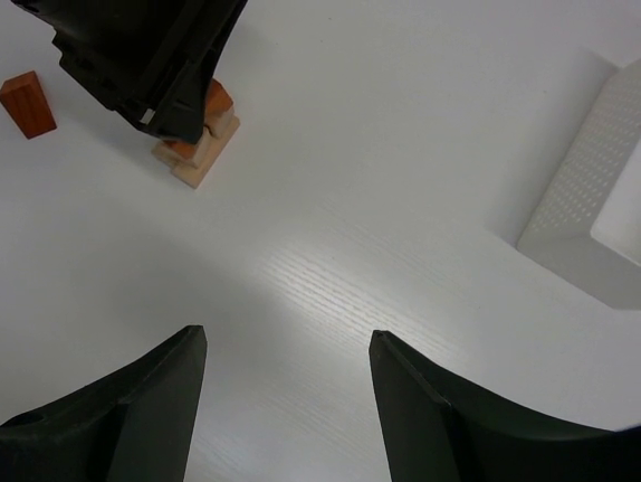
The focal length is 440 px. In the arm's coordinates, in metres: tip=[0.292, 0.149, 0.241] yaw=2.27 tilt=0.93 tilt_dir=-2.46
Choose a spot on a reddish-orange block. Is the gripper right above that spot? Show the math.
Reddish-orange block: at (21, 95)
Spot straight below the gripper: (277, 318)
Offset right in the image ≈ -0.221 m
Offset up in the image ≈ 0.194 m
Image right, in the arm's axes = (cos(yaw), sin(yaw)) = (cos(2.27), sin(2.27)) = (-0.644, 0.765)
Image up, in the arm's axes = (-sin(yaw), cos(yaw)) = (-0.765, -0.644)
Move = offset right · image right + offset up · image up = -0.221 · (-0.644, 0.765) + 0.194 · (-0.765, -0.644) = (-0.006, -0.294) m
Goal = tip + move = (0.292, 0.149) + (-0.006, -0.294) = (0.286, -0.145) m
Distance to move = √((-0.006)² + (-0.294)²) = 0.294 m
Lined up (within 0.02 m)? 0.294 ≥ 0.02, so no
